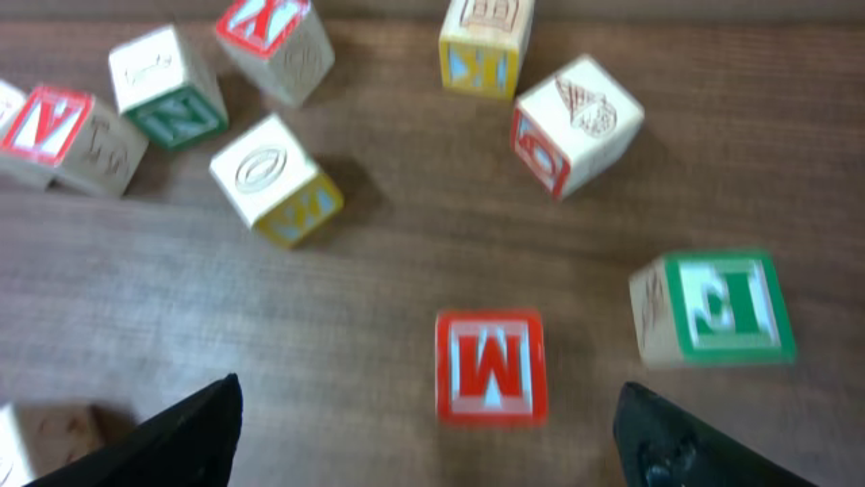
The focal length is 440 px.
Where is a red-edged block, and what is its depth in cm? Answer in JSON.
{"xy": [491, 365], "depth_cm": 12.2}
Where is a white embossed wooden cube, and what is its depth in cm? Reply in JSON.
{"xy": [284, 195], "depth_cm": 14.5}
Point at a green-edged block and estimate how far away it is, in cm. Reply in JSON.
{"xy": [707, 299], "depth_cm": 12.1}
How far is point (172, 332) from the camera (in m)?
0.17
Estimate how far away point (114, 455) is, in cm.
6.2
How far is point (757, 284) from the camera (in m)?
0.12
